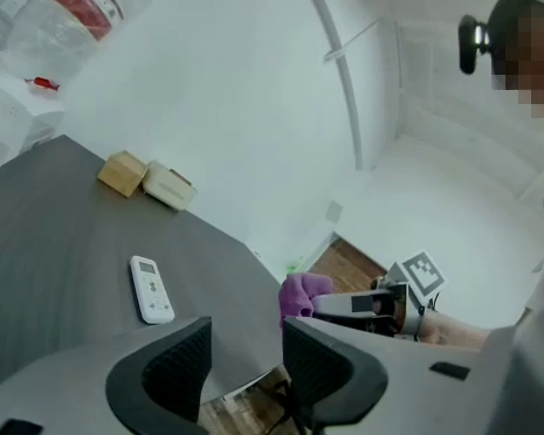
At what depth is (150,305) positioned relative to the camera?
0.19 m

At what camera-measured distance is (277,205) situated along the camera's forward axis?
1.27 meters

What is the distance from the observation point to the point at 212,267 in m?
0.52

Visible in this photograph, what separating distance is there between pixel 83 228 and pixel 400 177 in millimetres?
2420

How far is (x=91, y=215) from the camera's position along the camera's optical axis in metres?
0.25

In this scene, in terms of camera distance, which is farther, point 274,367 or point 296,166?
point 296,166

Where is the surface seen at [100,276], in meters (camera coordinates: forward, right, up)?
(0.175, -0.246, -0.082)

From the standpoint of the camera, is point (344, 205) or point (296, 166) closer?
point (296, 166)

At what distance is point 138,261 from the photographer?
0.24 metres

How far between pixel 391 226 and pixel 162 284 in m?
1.98

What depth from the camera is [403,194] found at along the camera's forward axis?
1.72 metres

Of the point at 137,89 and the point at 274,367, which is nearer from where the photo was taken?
the point at 274,367

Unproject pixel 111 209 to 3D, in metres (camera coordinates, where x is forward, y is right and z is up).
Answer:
(0.323, -0.380, 0.027)

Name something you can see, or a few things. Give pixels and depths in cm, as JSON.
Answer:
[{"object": "white remote control", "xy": [150, 290], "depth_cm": 21.4}, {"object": "bunched purple cloth", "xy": [304, 290], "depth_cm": 21.6}]

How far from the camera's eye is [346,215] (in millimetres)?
1872

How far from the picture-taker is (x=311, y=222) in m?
1.72

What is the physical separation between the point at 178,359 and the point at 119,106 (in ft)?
2.56

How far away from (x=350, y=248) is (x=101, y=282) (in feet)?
6.68
